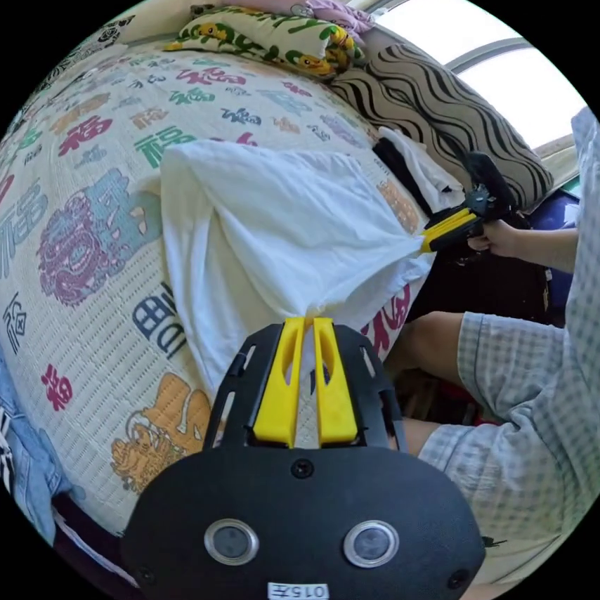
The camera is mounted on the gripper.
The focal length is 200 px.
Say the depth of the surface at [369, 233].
11.5 in
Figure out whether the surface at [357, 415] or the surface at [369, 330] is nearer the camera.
the surface at [357, 415]
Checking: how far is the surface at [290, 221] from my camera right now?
9.1 in
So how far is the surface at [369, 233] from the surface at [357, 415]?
11.3 in
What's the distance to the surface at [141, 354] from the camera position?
5.7 in
